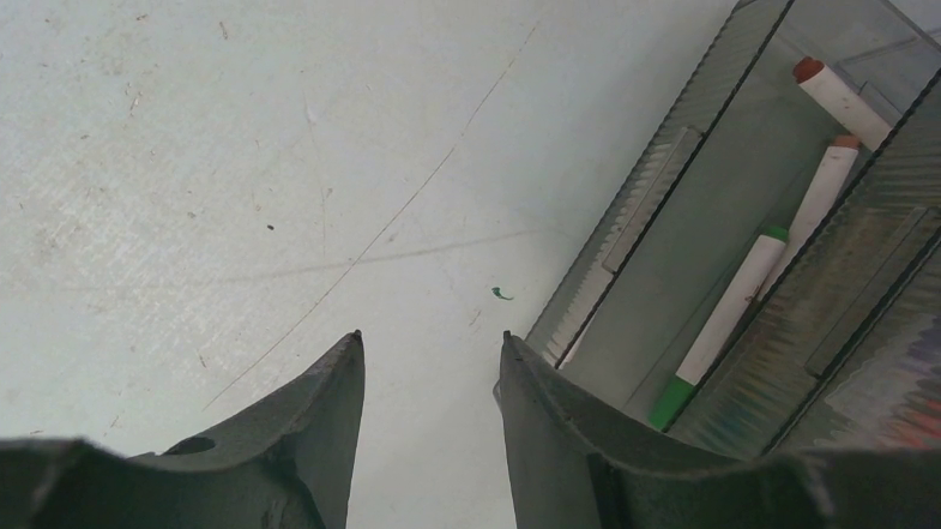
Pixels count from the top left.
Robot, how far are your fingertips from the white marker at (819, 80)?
Estimated at 0.243 metres.
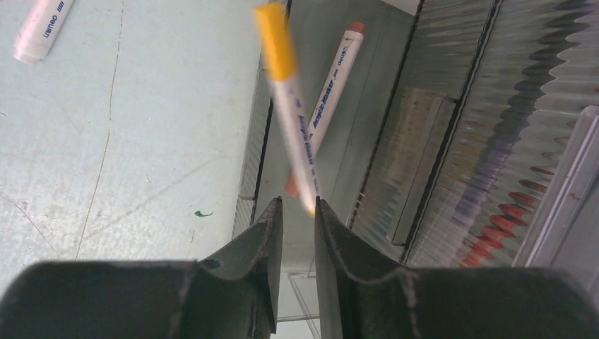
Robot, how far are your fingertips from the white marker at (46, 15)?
Estimated at 0.160 metres.
